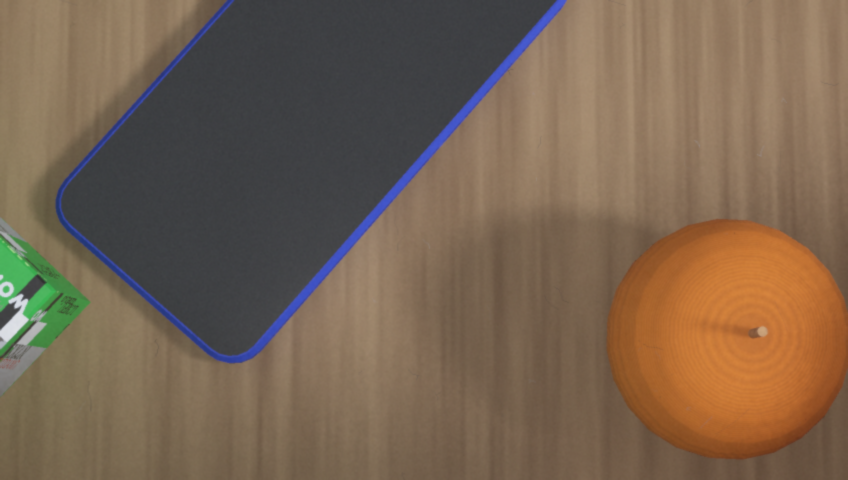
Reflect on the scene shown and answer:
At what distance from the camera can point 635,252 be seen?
1.423ft

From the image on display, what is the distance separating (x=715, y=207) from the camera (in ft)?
1.429

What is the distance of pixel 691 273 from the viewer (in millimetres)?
379

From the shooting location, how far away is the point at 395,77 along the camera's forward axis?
430 mm

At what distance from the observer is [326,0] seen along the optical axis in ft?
1.420

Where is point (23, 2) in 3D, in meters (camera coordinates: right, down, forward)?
(-0.120, -0.071, 0.440)

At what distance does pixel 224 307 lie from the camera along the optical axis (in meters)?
0.422

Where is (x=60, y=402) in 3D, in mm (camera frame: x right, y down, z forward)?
(-106, 47, 427)

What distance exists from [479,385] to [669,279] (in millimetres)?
75

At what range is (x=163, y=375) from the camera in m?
0.428

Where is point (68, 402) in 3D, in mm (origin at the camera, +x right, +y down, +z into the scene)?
(-103, 47, 427)

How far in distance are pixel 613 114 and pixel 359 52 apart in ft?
0.256

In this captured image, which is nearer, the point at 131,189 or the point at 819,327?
the point at 819,327

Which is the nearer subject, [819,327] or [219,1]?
[819,327]

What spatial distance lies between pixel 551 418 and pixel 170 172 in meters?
0.132

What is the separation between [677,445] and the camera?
1.291 feet

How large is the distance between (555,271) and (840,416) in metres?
0.093

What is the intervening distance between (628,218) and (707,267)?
0.060m

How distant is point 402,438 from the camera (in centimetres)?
42.7

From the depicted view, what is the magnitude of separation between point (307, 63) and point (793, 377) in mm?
165
